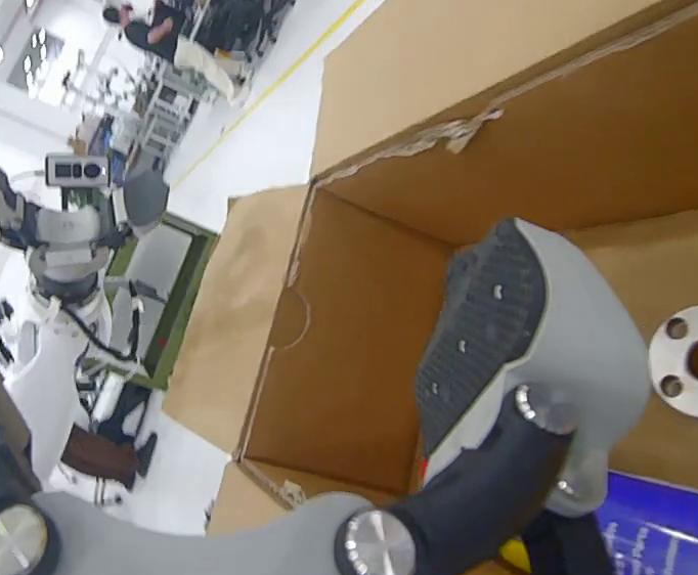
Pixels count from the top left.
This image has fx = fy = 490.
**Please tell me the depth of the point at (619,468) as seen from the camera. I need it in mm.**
322 millimetres

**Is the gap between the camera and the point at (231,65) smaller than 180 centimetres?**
No

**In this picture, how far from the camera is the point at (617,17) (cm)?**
19.9 centimetres

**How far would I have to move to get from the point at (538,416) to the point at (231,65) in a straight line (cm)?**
483.8 centimetres

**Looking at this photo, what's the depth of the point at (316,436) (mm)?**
405 millimetres

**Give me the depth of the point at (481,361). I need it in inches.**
3.4 inches

